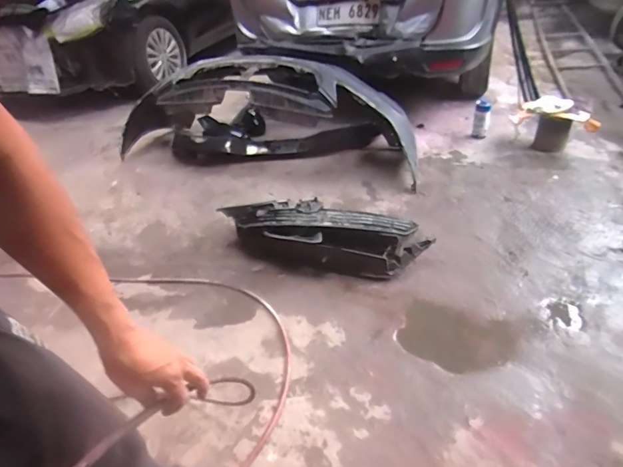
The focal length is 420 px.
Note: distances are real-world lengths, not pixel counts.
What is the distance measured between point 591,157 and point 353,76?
3.999 ft

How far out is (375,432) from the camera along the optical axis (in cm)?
112.1

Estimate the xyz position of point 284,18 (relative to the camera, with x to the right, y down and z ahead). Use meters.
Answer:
(-0.151, -1.227, 2.415)

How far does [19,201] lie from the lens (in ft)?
1.36

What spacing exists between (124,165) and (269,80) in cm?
107.6

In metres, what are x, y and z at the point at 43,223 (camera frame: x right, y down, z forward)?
(-0.267, -0.010, 0.434)

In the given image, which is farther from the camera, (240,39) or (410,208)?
(240,39)

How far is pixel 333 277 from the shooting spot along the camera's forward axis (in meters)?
1.66

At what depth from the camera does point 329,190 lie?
6.934 feet

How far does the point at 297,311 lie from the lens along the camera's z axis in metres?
1.52

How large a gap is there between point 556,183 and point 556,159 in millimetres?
174

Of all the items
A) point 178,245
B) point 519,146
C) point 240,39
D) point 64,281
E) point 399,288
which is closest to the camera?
point 64,281

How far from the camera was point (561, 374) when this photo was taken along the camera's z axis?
122.1cm

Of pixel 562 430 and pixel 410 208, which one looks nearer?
pixel 562 430

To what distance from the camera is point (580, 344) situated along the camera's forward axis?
4.250ft

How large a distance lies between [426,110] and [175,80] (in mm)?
1562

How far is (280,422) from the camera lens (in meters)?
1.19

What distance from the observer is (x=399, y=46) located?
2.17 metres

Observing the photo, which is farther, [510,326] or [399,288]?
[399,288]

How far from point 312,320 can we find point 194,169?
1.34 m

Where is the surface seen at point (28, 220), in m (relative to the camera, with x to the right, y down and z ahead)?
(-0.278, -0.013, 0.429)

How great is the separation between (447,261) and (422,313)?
0.29 metres

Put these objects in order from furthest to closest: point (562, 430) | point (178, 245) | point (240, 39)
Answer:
1. point (240, 39)
2. point (178, 245)
3. point (562, 430)
